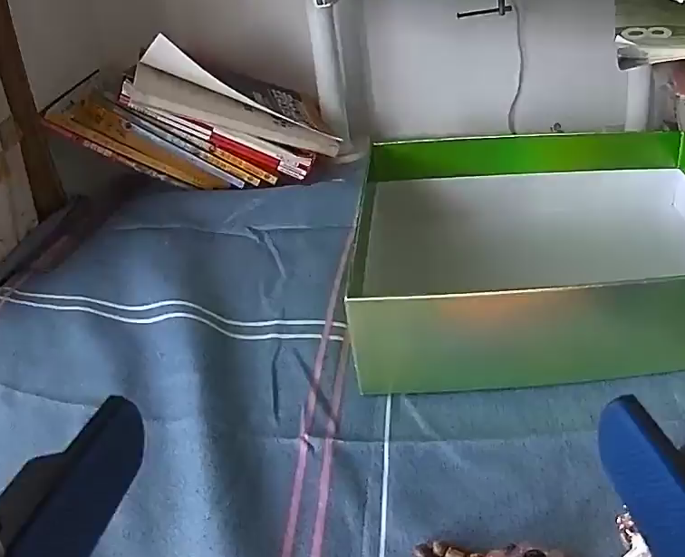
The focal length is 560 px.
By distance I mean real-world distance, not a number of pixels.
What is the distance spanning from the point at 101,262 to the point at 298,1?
36.8cm

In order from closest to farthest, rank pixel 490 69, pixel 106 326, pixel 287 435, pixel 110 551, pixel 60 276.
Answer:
1. pixel 110 551
2. pixel 287 435
3. pixel 106 326
4. pixel 60 276
5. pixel 490 69

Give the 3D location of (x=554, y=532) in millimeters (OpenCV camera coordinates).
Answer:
(99, 122, 231)

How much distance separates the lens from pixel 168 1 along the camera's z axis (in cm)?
60.8

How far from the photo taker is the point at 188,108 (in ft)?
1.581

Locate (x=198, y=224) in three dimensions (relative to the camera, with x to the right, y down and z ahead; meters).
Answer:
(-0.138, -0.051, 0.522)

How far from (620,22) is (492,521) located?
15.78 inches

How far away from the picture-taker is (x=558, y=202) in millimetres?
448

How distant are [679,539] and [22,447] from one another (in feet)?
1.201

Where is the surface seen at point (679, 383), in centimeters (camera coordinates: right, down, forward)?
(20.0, 6.6, 28.6)

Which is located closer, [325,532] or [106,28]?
[325,532]

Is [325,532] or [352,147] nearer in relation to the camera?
[325,532]

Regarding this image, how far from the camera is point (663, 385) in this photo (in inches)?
11.35

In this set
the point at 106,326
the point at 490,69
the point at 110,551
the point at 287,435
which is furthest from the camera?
the point at 490,69

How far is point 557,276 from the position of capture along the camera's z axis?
15.13 inches

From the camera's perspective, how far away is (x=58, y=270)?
1.615ft

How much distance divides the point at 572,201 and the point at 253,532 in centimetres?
36.1

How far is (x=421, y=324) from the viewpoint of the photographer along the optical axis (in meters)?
0.285

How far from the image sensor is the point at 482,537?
237mm

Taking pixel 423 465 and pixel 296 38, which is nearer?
pixel 423 465

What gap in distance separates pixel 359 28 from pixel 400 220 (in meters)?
0.282

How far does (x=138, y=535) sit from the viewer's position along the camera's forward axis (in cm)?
25.8

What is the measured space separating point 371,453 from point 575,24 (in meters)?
0.539
